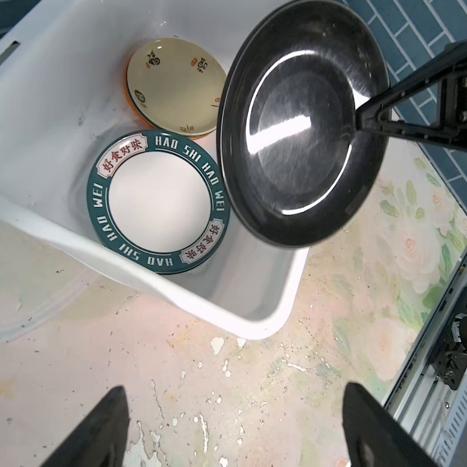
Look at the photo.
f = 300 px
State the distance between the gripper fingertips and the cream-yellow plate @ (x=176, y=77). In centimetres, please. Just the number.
43.8
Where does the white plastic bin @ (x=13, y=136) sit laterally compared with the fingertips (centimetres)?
19.4 left
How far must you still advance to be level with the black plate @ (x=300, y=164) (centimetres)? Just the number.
14.5
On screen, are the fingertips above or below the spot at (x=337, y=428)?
above
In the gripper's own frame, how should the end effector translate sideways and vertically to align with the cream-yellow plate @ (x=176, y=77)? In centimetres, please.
8.0 left / 7.3 up
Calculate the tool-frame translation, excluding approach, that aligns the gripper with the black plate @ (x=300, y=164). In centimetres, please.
4.9 right / 2.9 up
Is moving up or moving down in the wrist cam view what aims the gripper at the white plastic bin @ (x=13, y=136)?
up
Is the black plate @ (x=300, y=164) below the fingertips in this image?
no
